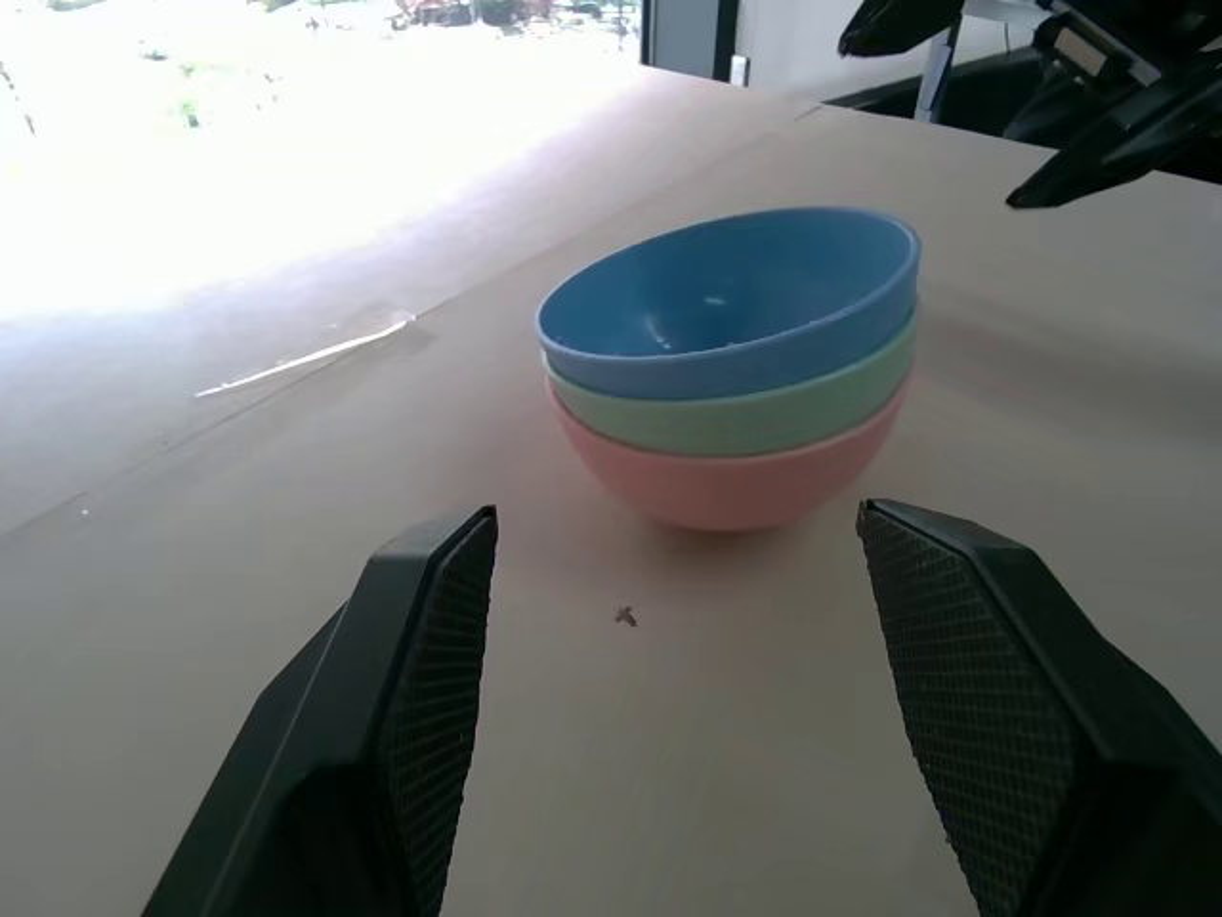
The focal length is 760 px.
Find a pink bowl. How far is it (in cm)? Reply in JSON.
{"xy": [753, 491], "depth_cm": 23.1}
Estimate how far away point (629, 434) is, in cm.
23.2
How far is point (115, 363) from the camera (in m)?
0.373
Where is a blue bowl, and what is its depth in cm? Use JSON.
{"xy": [625, 339], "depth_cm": 31.2}
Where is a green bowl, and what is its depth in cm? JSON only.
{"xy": [825, 405], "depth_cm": 21.7}
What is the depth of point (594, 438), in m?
0.242
